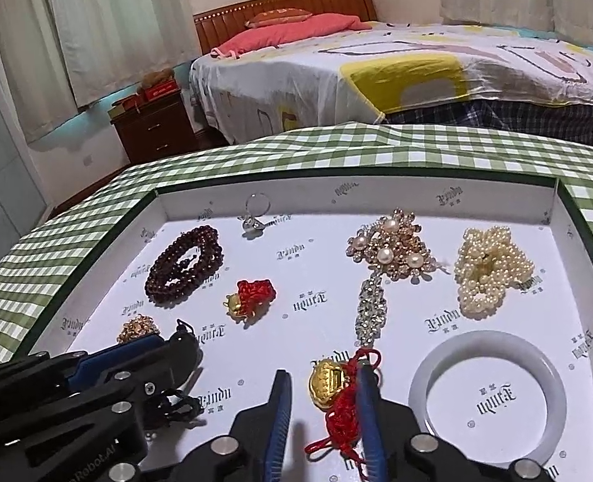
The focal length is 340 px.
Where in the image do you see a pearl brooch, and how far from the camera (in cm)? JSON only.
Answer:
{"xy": [392, 249], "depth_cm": 18.8}

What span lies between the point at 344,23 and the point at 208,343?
86.09 inches

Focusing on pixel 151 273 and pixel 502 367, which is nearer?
pixel 502 367

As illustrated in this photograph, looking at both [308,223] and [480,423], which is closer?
[480,423]

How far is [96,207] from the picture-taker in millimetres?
421

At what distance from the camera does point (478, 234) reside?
16.8cm

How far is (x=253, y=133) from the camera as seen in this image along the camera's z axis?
993mm

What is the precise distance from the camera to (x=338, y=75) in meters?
0.435

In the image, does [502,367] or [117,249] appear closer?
[502,367]

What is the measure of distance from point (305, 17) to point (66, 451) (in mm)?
2299

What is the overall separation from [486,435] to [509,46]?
1.017 m

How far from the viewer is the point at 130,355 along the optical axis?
0.144m

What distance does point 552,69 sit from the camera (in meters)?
0.596

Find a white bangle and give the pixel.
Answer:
(489, 399)

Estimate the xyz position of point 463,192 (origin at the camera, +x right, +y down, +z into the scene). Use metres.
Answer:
(0.108, -0.035, 0.205)

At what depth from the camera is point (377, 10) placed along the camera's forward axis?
2.230 meters

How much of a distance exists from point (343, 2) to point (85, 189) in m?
2.374

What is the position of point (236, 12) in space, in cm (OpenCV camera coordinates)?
(-44.2, -162.2, 198.2)

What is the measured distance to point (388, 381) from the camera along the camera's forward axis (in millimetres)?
134
